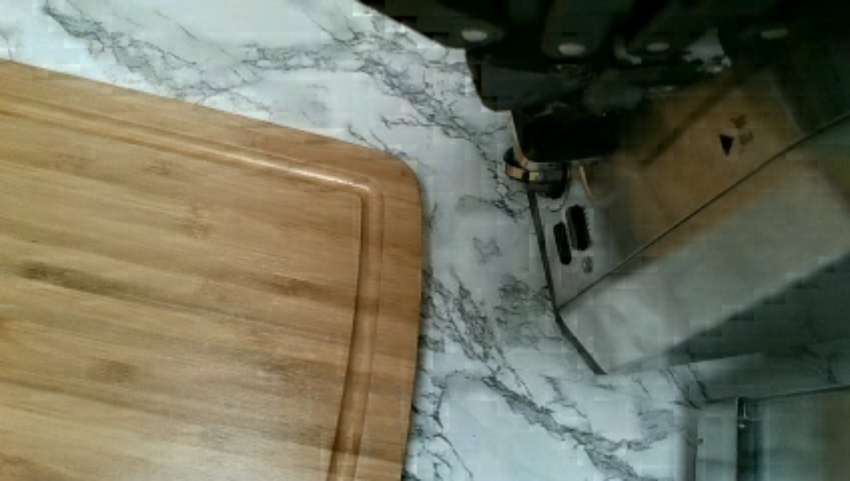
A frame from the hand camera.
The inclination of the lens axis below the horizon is 69 deg.
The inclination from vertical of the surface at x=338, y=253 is 90 deg.
